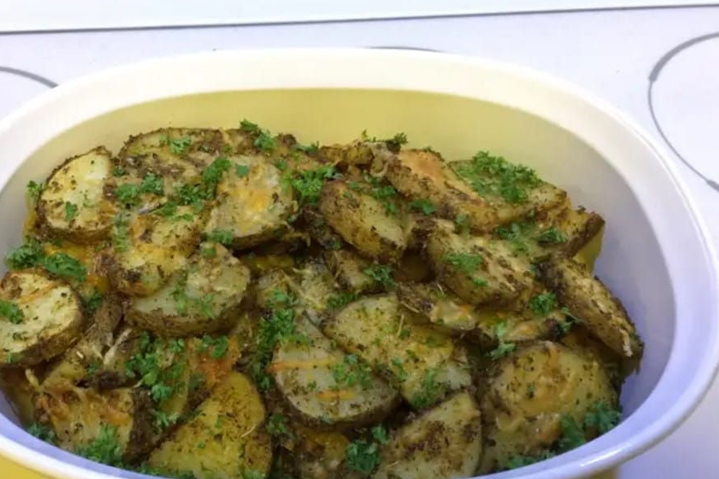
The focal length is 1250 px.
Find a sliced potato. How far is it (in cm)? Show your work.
Location: (537, 399)
Endpoints: (479, 467), (594, 358)
Apparent size = √((594 - 479)² + (467 - 358)²) = 158 px
True size ≈ 5.0 cm
Distance = focal length × true size / apparent size = 1250 × 5.0 / 158 = 39.6 cm
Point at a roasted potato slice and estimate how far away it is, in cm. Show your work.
Location: (397, 348)
Endpoints: (343, 308), (458, 388)
Apparent size = √((458 - 343)² + (388 - 308)²) = 140 px
True size ≈ 4.5 cm
Distance = focal length × true size / apparent size = 1250 × 4.5 / 140 = 40.2 cm
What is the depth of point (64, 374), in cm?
40.3
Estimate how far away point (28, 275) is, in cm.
41.8
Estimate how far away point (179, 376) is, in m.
0.401
